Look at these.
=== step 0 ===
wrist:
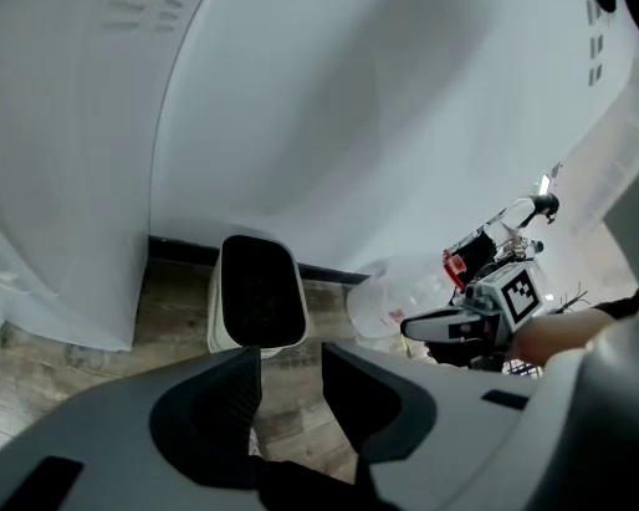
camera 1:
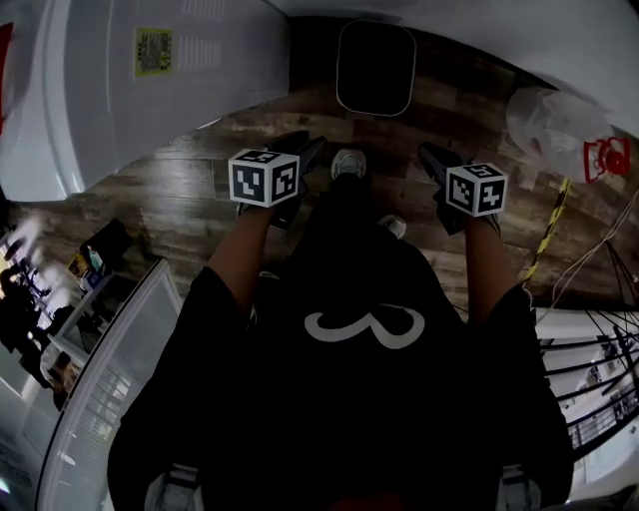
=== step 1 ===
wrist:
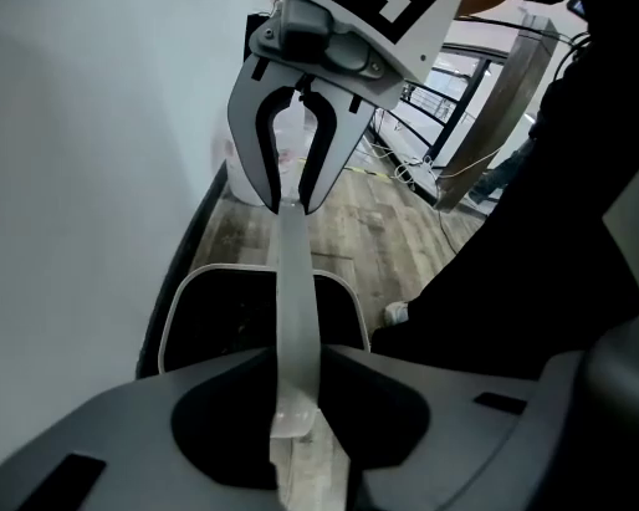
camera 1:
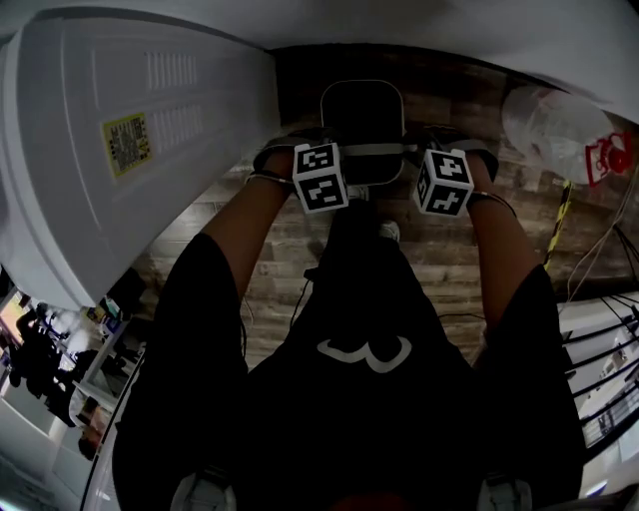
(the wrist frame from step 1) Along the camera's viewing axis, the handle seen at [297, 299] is 0.102 m out.
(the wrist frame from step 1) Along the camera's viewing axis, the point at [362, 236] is 0.814 m out.
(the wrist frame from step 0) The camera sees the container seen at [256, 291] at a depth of 0.461 m.
